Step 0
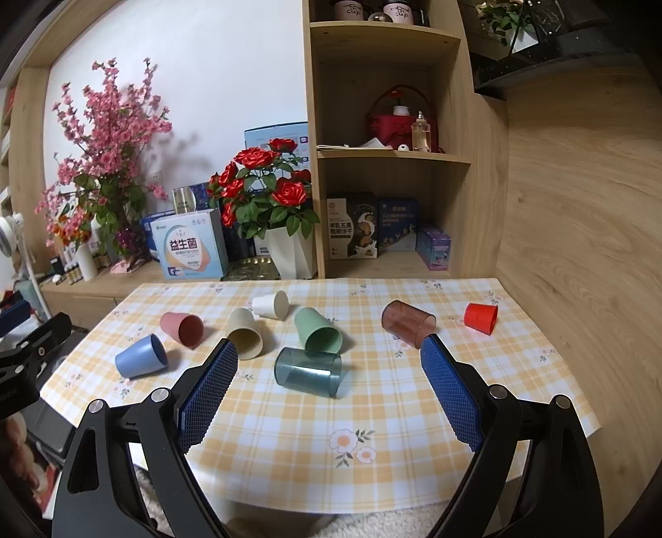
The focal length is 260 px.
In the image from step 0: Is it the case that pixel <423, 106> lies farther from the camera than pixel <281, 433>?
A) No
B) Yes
B) Yes
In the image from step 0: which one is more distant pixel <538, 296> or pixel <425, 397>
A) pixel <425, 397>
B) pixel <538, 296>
B) pixel <538, 296>
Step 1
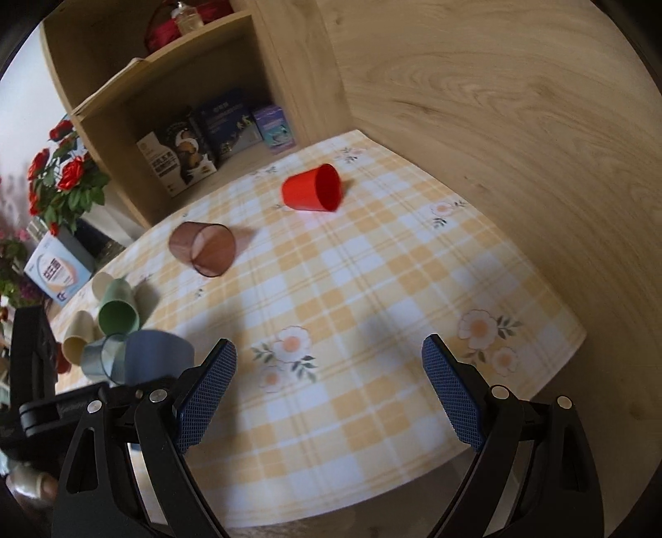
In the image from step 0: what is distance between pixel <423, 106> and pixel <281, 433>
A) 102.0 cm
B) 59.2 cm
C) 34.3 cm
A) 102.0 cm
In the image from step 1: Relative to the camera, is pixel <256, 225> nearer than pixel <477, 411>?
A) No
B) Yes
A) No
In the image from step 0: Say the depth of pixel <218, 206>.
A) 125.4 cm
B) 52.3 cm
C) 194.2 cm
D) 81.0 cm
D) 81.0 cm
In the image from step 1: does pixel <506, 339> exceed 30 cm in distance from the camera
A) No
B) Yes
A) No
